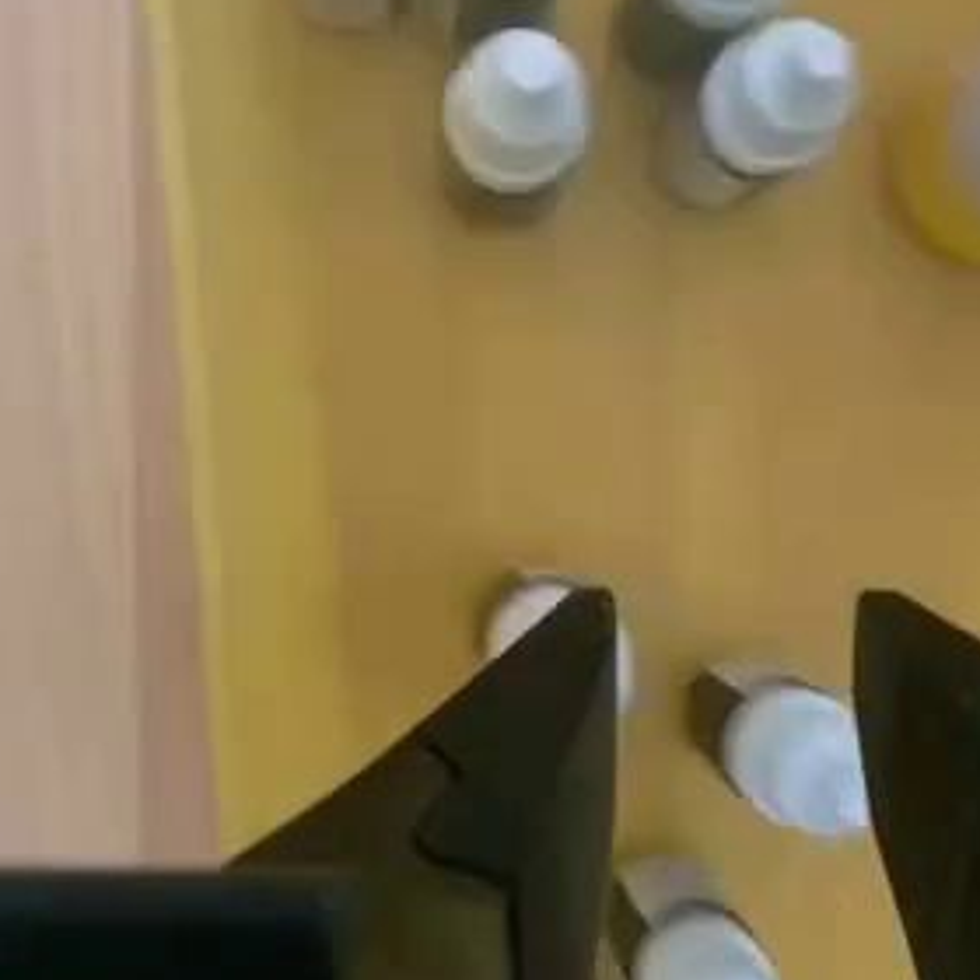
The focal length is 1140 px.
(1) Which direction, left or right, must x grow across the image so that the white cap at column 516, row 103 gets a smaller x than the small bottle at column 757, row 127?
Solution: right
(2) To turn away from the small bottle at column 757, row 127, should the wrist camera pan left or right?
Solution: left
